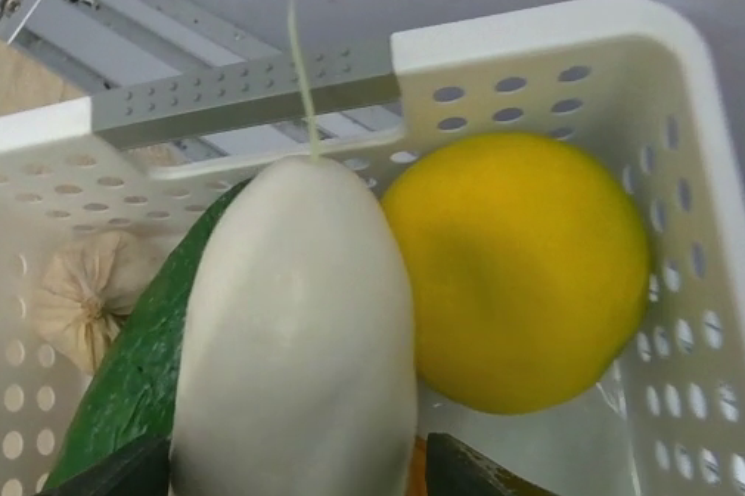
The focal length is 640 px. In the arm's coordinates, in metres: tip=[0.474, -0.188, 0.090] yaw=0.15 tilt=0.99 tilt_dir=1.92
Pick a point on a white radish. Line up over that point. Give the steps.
White radish: at (297, 380)
Spot straight below the gripper: (296, 429)
Offset right in the picture ≈ 0.008 m
Offset up in the picture ≈ 0.010 m
Picture right, in the arm's axes = (cos(yaw), sin(yaw)) = (cos(0.15), sin(0.15)) = (0.989, 0.149)
Picture up, in the arm's axes = (-sin(yaw), cos(yaw)) = (-0.149, 0.989)
Move = offset right · picture right + offset up · picture up = 0.008 · (0.989, 0.149) + 0.010 · (-0.149, 0.989) = (0.006, 0.011) m
Goal = tip + move = (0.474, -0.188) + (0.006, 0.011) = (0.480, -0.177) m
Length of the move = √(0.006² + 0.011²) = 0.013 m
Lined up already (within 0.02 m)? 0.013 < 0.02, so yes
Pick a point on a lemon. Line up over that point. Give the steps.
Lemon: at (514, 219)
Spot straight below the gripper: (296, 429)
Offset right in the picture ≈ 0.051 m
Offset up in the picture ≈ 0.048 m
Picture right, in the arm's axes = (cos(yaw), sin(yaw)) = (cos(0.15), sin(0.15)) = (0.989, 0.149)
Picture up, in the arm's axes = (-sin(yaw), cos(yaw)) = (-0.149, 0.989)
Move = offset right · picture right + offset up · picture up = 0.051 · (0.989, 0.149) + 0.048 · (-0.149, 0.989) = (0.043, 0.055) m
Goal = tip + move = (0.474, -0.188) + (0.043, 0.055) = (0.517, -0.133) m
Length of the move = √(0.043² + 0.055²) = 0.070 m
Lined up already (within 0.02 m)? 0.070 ≥ 0.02, so no
